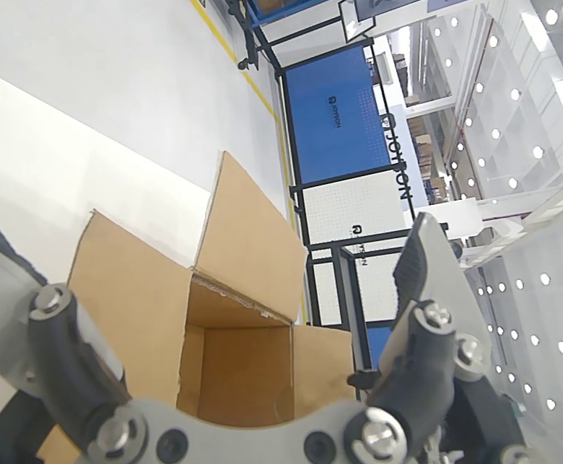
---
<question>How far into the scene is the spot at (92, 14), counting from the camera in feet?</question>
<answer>4.1 feet</answer>
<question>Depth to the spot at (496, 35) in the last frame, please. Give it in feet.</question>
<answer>14.5 feet</answer>
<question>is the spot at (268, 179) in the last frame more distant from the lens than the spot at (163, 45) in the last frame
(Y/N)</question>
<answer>Y</answer>
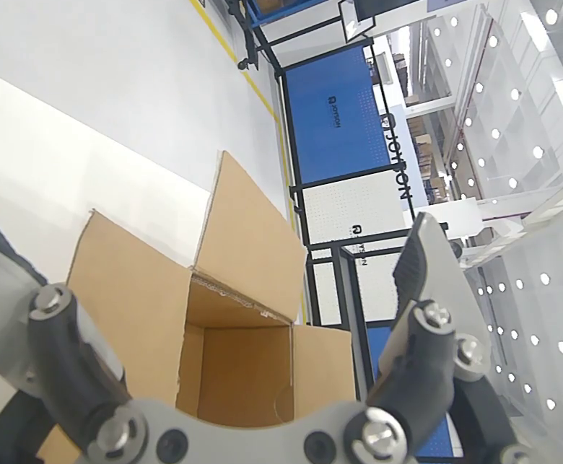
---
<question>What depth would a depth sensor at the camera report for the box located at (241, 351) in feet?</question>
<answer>1.4 feet</answer>
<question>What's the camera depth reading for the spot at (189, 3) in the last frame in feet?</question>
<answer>6.8 feet</answer>
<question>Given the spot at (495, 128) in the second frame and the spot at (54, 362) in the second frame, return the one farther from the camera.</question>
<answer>the spot at (495, 128) in the second frame</answer>
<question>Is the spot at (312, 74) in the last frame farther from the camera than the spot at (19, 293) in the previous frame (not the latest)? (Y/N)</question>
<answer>Y</answer>
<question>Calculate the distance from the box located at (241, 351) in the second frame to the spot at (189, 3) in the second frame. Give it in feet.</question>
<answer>7.8 feet</answer>
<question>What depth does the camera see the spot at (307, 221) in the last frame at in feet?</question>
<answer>11.2 feet</answer>
